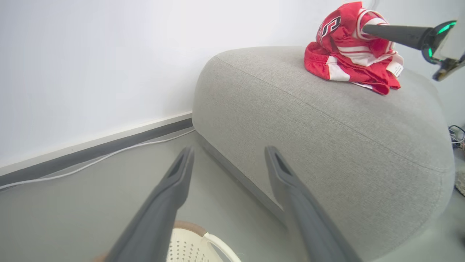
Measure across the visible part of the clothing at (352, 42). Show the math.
True span ≈ 15.7 cm
Endpoints: (317, 33), (399, 55)
Span in pixels = √((399 − 317)² + (55 − 33)²) = 85 px
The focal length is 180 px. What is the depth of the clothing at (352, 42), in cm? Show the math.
Depth = focal length × true span / span in pixels = 180 × 15.7 / 85 = 33.2 cm
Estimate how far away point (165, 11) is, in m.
0.439
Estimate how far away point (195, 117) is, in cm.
52.3
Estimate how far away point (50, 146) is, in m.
0.436
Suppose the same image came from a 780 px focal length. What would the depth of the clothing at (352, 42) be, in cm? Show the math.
Depth = focal length × true span / span in pixels = 780 × 15.7 / 85 = 144.1 cm
